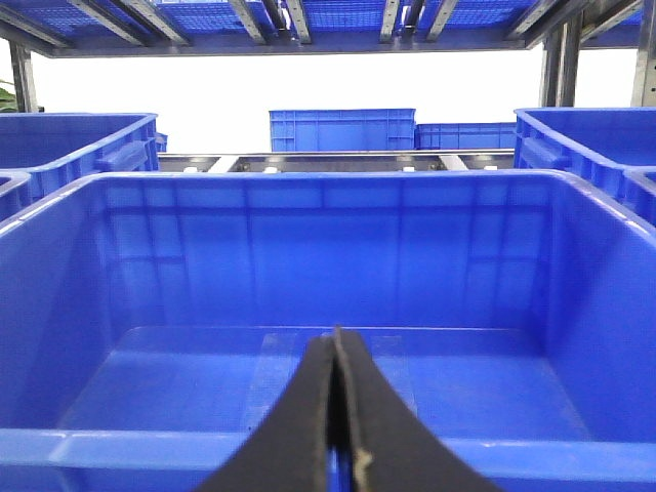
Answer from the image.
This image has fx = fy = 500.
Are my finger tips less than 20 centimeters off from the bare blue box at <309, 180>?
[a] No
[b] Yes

a

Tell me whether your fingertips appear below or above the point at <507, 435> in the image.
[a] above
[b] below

a

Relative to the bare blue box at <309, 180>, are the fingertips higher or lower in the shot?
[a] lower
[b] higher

a

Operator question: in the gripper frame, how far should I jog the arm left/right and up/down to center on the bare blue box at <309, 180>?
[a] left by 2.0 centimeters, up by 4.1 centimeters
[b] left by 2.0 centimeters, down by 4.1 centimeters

b

